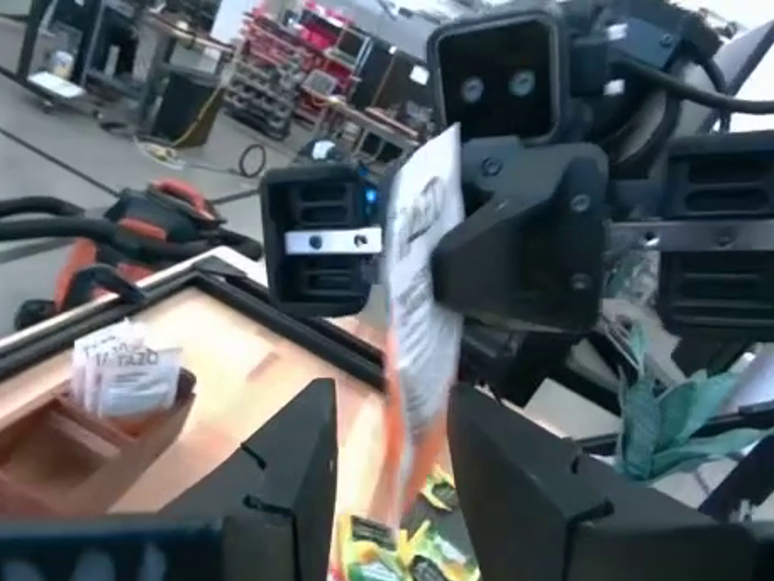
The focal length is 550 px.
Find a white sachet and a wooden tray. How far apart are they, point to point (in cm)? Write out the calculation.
White sachet: pixel (131, 373), depth ~ 41.4 cm
Wooden tray: pixel (26, 449), depth ~ 38.4 cm
Offset across the image ~ 8.1 cm
Depth offset = 41.4 - 38.4 = 3.0 cm
Straight-line distance = sqrt(offset across the image**2 + depth offset**2) = sqrt(8.1**2 + 3.0**2) = 8.6 cm
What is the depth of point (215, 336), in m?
0.65
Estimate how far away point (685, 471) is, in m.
0.58
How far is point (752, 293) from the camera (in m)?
0.17
